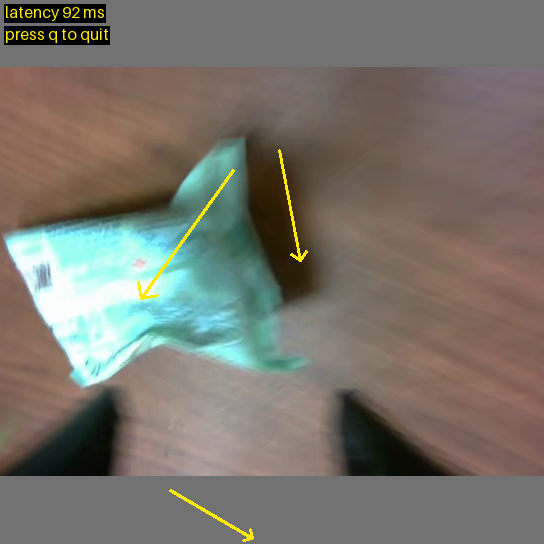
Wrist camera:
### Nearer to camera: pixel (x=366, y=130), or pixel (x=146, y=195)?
Checking pixel (x=366, y=130) against pixel (x=146, y=195), the one with less depth is pixel (x=366, y=130).

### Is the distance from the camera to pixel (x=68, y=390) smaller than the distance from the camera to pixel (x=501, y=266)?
Nope

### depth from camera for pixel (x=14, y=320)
Along the camera's viewing axis, pixel (x=14, y=320) is 19.5 centimetres out.

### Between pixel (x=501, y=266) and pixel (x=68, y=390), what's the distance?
Pixel (x=68, y=390) lies at a distance from pixel (x=501, y=266) of about 23.0 centimetres.

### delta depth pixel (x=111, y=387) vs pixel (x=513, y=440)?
The additional distance from the camera to pixel (x=111, y=387), beyond pixel (x=513, y=440), is 4.5 centimetres.

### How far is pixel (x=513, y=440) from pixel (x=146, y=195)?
The distance separating pixel (x=513, y=440) and pixel (x=146, y=195) is roughly 17.7 centimetres.

